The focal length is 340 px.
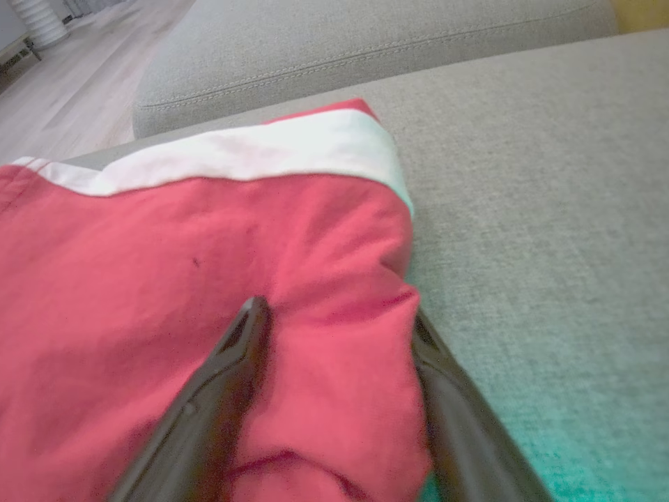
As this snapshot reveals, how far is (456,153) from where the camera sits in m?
0.158

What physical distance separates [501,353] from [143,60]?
2.043m

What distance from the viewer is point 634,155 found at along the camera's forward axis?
0.454 feet

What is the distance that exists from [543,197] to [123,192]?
0.164 metres

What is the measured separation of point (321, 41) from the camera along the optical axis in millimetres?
366

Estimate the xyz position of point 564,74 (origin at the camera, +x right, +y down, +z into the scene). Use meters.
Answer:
(0.124, -0.095, 0.192)

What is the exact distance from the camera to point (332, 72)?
361 mm

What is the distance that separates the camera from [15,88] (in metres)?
1.924

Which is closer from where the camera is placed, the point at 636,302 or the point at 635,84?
the point at 636,302

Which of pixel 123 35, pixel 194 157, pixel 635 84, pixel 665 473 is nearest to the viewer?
pixel 665 473

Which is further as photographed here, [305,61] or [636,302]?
[305,61]

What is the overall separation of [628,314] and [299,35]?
388 mm

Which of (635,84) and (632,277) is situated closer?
(632,277)

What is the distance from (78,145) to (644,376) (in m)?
1.519

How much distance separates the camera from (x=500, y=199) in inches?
5.26

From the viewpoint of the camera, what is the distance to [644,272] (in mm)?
104

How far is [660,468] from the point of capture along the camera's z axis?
0.236ft

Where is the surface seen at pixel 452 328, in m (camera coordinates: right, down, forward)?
(0.035, 0.023, 0.101)

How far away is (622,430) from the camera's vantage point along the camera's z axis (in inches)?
3.08

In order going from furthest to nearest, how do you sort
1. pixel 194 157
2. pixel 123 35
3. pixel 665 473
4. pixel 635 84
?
pixel 123 35 > pixel 635 84 > pixel 194 157 > pixel 665 473

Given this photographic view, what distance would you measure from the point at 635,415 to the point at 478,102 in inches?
6.22

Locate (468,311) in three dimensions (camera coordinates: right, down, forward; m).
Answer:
(0.041, 0.018, 0.104)

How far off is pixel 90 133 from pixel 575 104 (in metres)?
1.500
